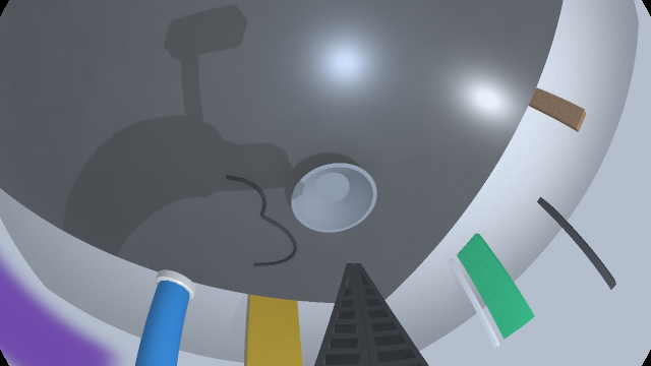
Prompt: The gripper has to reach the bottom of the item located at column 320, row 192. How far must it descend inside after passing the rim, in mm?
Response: 28

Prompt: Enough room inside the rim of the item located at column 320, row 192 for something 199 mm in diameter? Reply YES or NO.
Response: NO

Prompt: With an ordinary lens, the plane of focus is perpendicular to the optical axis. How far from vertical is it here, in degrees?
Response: 56

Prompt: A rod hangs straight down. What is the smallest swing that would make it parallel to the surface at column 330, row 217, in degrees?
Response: 41

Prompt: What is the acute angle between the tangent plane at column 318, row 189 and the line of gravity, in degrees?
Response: 87

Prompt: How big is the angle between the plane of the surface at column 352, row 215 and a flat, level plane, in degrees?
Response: 52

